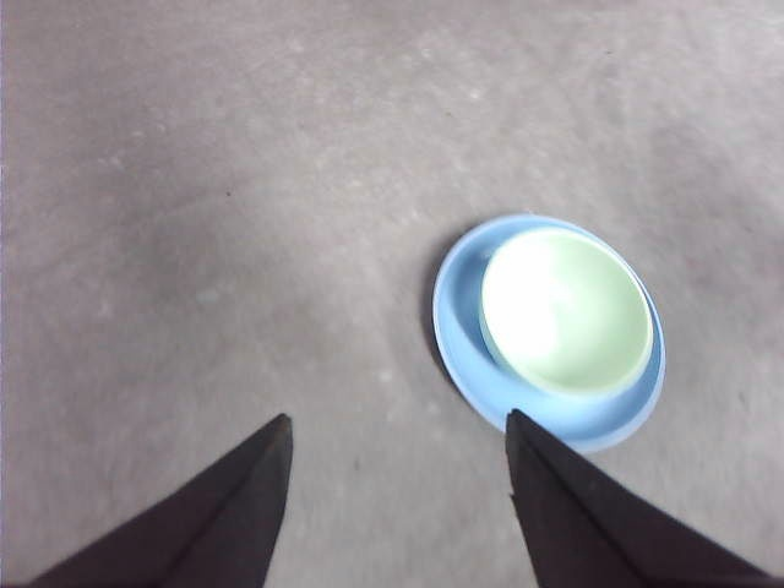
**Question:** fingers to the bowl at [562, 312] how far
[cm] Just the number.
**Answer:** 38.8

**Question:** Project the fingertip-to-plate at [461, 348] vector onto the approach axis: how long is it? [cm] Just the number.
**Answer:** 29.8

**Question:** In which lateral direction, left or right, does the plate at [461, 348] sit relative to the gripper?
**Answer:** right

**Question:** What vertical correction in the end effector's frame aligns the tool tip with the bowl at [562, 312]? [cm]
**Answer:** down by 11.4

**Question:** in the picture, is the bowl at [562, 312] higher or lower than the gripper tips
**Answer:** higher

